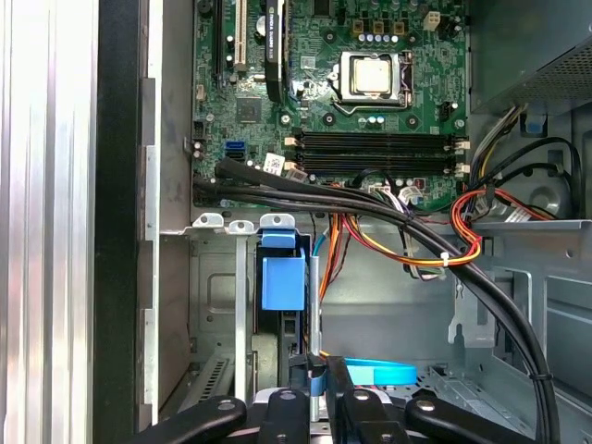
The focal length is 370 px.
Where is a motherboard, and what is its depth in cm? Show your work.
Location: (317, 92)
Opposite edges: (194, 105), (465, 105)
Span in pixels = 465 - 194 = 271 px
Physical span ~ 24.4 cm
Distance from the camera = focal length * physical span / span in pixels = 370 * 24.4 / 271 = 33.3 cm
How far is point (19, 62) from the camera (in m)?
0.330
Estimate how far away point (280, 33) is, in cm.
25.7
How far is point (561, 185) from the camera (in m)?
0.341
